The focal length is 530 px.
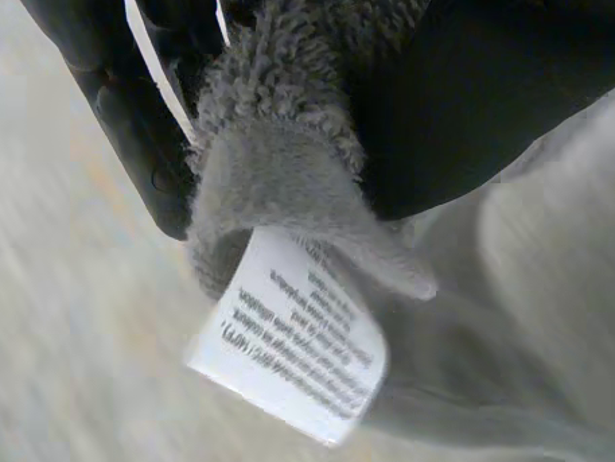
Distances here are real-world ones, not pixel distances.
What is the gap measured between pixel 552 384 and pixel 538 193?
7.96 inches

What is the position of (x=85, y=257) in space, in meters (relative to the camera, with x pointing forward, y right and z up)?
(0.557, -0.230, -0.028)

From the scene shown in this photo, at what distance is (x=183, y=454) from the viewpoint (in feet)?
1.672

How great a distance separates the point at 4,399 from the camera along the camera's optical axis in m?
0.525

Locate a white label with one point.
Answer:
(290, 334)

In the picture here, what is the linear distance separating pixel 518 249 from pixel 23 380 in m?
0.521

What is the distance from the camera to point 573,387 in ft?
1.701

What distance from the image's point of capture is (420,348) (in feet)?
1.738

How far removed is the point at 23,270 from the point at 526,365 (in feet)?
1.722

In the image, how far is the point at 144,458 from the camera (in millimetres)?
510

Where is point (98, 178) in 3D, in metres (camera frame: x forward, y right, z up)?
(0.577, -0.224, 0.057)

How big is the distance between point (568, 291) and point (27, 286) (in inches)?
22.09

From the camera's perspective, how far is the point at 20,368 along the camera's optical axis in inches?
20.94

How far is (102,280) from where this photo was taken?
1.806 feet

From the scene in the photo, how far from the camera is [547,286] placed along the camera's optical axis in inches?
21.40
